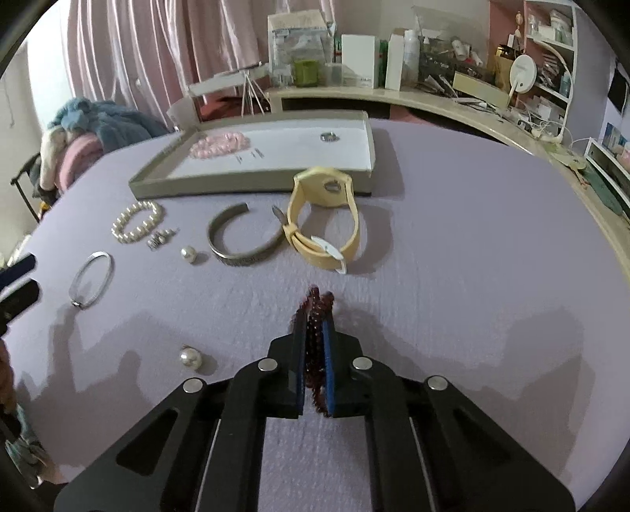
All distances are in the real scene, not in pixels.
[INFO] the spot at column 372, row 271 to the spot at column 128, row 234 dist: 246 millimeters
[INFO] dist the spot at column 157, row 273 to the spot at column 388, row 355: 184 millimeters
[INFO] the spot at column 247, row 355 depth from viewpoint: 129 millimeters
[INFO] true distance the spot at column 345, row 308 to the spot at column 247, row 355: 65 millimeters
